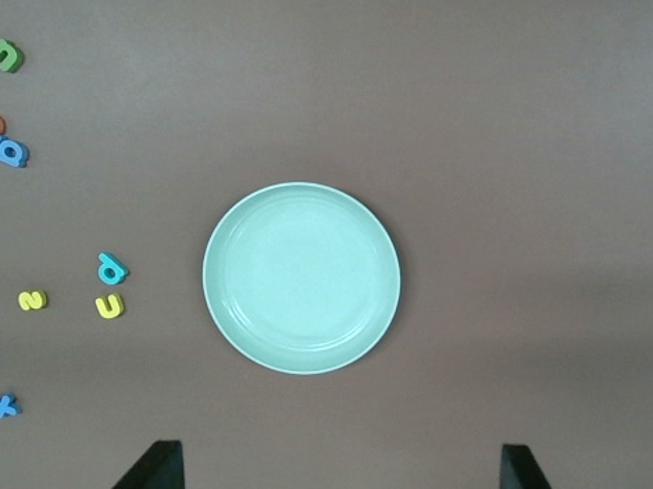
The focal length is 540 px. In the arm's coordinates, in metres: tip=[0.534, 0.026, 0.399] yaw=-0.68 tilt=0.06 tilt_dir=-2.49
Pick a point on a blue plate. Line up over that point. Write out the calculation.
Blue plate: at (300, 261)
Spot straight below the gripper: (373, 253)
Gap right in the picture ~ -0.076 m
Gap up in the picture ~ -0.008 m
Picture right, in the arm's axes = (cos(yaw), sin(yaw)) = (cos(-0.68), sin(-0.68)) = (0.778, -0.629)
Picture up, in the arm's axes = (-sin(yaw), cos(yaw)) = (0.629, 0.778)
Move = gap right * picture right + gap up * picture up = -0.076 * (0.778, -0.629) + (-0.008) * (0.629, 0.778) = (-0.064, 0.042) m
Target = tip + move = (0.534, 0.026) + (-0.064, 0.042) = (0.470, 0.068) m
Distance to move = sqrt((-0.064)**2 + 0.042**2) = 0.077 m
Lined up before moving (within 0.02 m)? 0.077 >= 0.02, so no
